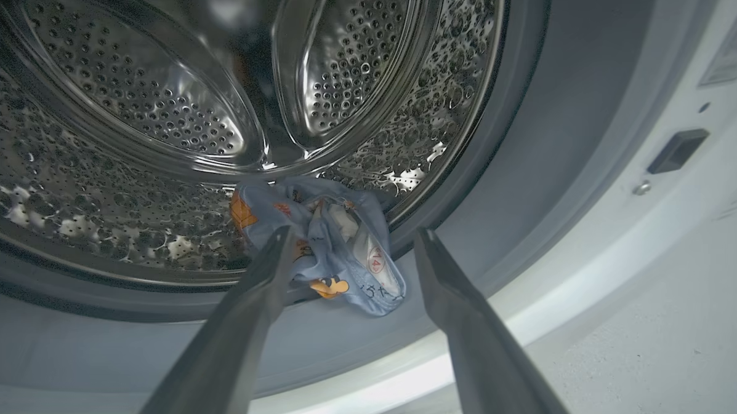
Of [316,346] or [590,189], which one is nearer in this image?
[590,189]

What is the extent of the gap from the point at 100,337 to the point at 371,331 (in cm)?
17.8

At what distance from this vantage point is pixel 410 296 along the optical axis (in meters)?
0.222

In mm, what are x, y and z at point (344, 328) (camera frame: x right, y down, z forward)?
(-18, 92, 230)

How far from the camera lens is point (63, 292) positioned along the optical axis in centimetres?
18.6

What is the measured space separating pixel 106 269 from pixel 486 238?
0.267m

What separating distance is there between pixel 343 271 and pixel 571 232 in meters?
0.147

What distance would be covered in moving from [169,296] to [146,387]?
0.207 ft

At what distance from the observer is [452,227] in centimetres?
21.2

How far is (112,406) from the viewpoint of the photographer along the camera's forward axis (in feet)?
0.584

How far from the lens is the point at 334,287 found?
8.98 inches

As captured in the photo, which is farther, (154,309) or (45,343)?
(154,309)

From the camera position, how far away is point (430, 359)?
0.254m

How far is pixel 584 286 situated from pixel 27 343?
33.5 centimetres

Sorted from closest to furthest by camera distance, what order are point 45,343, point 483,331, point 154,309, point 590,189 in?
1. point 483,331
2. point 590,189
3. point 45,343
4. point 154,309

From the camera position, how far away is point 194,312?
0.235 m

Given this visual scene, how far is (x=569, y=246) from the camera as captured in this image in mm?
162

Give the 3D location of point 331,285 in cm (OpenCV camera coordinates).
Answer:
(-2.8, 6.0, 22.9)

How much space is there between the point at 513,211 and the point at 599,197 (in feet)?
0.137

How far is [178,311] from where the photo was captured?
23.0cm

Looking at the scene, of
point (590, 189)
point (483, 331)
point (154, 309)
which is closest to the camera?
point (483, 331)

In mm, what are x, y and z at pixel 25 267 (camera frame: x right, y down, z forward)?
(-210, 37, 173)

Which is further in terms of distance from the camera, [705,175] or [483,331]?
[705,175]
